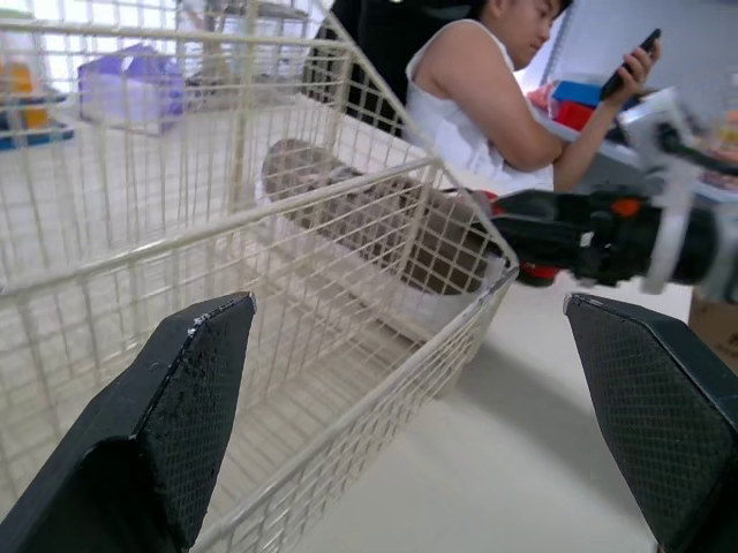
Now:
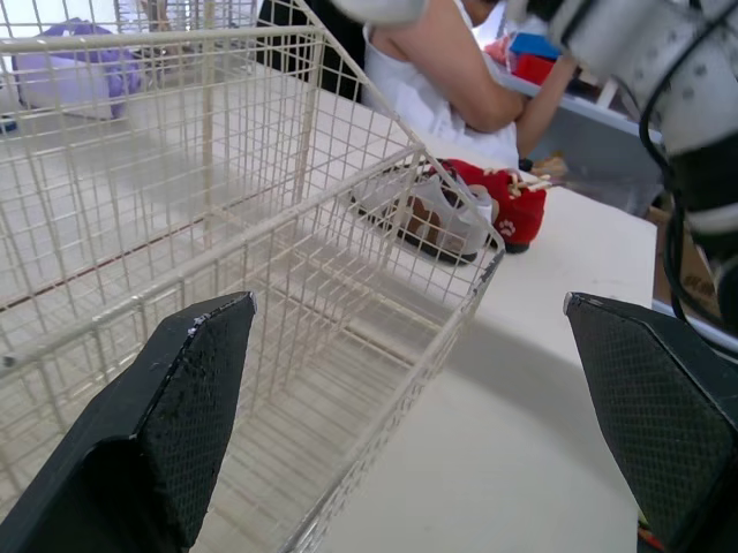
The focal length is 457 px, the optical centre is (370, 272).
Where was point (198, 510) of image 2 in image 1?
on the gripper
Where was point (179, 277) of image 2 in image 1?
[170, 239]
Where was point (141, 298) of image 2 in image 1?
[130, 254]
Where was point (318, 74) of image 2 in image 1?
[345, 90]
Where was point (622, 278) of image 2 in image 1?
hidden
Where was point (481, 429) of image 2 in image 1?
[480, 454]
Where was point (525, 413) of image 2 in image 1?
[529, 444]
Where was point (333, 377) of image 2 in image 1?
[334, 385]
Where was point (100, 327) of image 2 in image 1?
[88, 275]
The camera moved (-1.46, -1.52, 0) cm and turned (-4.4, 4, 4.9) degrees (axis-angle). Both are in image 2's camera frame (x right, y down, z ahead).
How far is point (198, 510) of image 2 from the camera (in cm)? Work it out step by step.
Same point in image 1: it moves with the camera, so can't triangulate
Depth by eye ≈ 7.0 cm
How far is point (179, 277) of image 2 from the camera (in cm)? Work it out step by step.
Same point in image 1: (170, 239)
Lens distortion: small
Without the rotation = (170, 239) rotated by (4.4, -4, -4.9) degrees = (125, 221)
Parallax in y = 221 − 277 = -56 px
Pixels from centre = 221 − 272 = -51 px
Depth = (focal length × move down − pixels from centre × move ahead) ÷ parallax = (457 × (-1.52) − (-51) × 0) ÷ (-56) = (-694.64 − 0) ÷ (-56) = -694.64 ÷ (-56) = 12.4 cm
